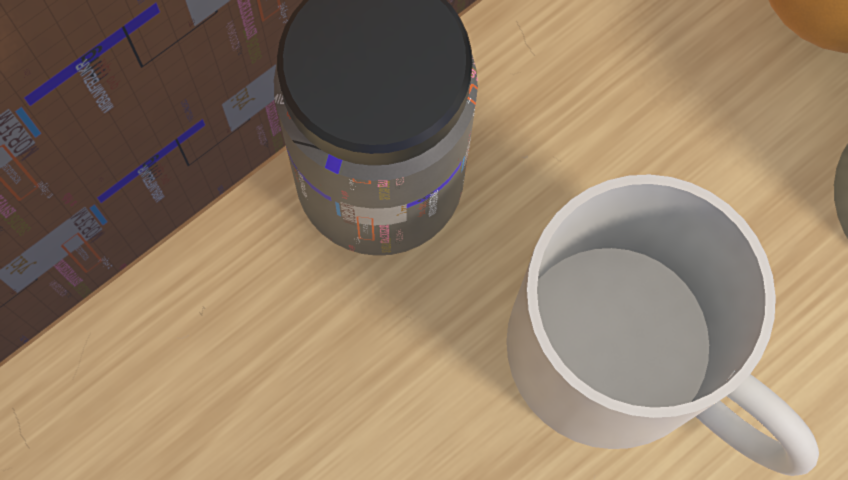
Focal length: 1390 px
### From where the camera sits, does the jar at (376, 118) lie nearer than the mug at (651, 323)?
[A] Yes [B] No
[A]

### What depth would a depth sensor at the camera report for the surface at (300, 197)?
[A] 49.1 cm [B] 15.8 cm [C] 33.7 cm [D] 23.1 cm
[A]

### Report the depth value at the surface at (757, 121).
[A] 97.0 cm [B] 178.8 cm [C] 329.7 cm [D] 52.6 cm
[D]

### Quick one: the surface at (707, 119) or the surface at (468, 43), which is farther out from the camera?
[A] the surface at (468, 43) [B] the surface at (707, 119)
[B]

### How far is the surface at (802, 116) from where the picture was taken?
[A] 52.7 cm [B] 28.4 cm
[A]

### Tell me the distance between the camera and the surface at (422, 189).
[A] 26.9 cm [B] 70.8 cm [C] 43.7 cm
[C]

